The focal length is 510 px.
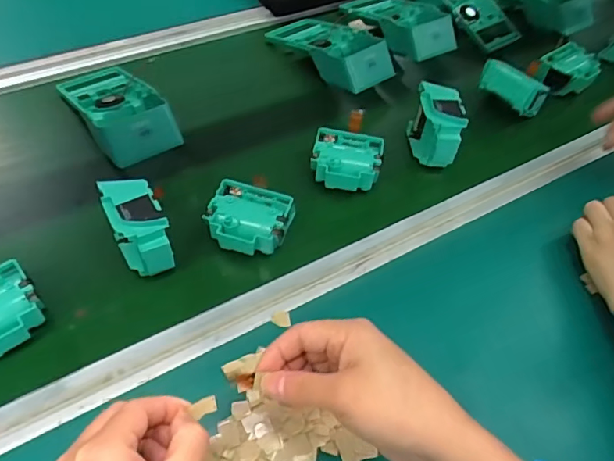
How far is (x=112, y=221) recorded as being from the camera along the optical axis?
1.401 ft

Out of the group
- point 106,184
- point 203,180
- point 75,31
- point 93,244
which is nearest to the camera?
point 106,184

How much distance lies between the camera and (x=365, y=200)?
55.9 centimetres

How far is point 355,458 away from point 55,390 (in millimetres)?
245

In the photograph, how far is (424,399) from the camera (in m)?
0.300

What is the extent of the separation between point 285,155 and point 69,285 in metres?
0.263

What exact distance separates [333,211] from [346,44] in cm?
27.9

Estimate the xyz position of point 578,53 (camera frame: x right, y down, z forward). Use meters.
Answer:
(0.362, -0.236, 0.676)

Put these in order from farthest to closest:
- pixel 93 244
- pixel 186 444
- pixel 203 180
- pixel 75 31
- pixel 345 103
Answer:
pixel 75 31
pixel 345 103
pixel 203 180
pixel 93 244
pixel 186 444

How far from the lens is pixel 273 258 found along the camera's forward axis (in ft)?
1.635

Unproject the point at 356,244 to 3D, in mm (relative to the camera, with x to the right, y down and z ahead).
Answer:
(51, 15, 520)

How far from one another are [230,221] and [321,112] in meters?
0.227

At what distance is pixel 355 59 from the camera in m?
0.634

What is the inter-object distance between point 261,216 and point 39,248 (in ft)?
0.717

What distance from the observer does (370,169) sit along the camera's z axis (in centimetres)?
53.1

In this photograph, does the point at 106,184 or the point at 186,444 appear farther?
the point at 106,184

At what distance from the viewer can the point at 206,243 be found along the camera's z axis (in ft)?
1.628

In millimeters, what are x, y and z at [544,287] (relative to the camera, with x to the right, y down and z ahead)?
(233, 56, 498)

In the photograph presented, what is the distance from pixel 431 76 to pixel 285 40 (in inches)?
8.36

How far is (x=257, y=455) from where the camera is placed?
0.376 metres

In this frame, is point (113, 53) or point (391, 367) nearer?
point (391, 367)

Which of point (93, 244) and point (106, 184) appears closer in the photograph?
point (106, 184)

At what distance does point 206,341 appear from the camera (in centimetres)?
43.7
